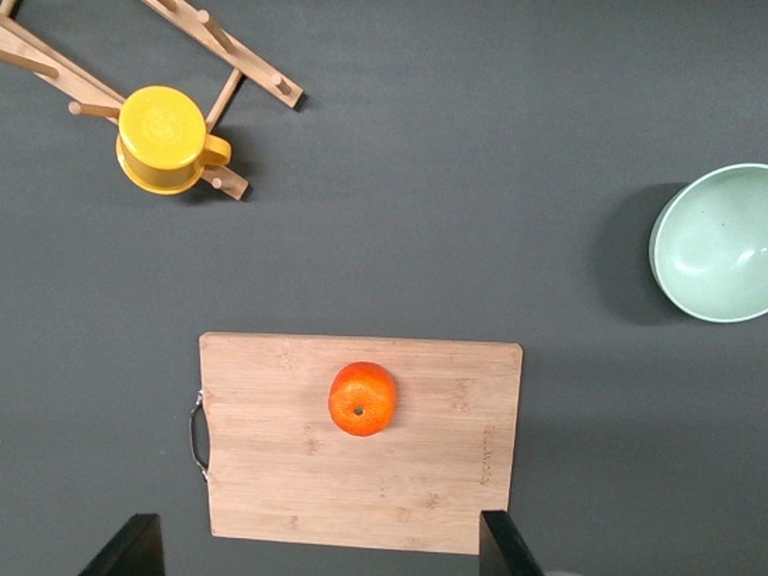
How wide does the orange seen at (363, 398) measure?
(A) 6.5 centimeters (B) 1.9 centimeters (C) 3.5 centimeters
A
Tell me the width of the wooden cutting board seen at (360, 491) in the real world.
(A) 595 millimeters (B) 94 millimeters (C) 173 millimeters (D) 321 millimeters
D
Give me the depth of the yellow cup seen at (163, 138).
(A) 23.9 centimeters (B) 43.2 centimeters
B
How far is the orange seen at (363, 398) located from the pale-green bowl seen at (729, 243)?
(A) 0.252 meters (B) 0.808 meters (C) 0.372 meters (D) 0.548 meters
C
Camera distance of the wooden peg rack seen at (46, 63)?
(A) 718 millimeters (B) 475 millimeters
B
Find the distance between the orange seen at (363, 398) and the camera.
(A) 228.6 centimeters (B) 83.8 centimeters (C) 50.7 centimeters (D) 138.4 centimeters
C
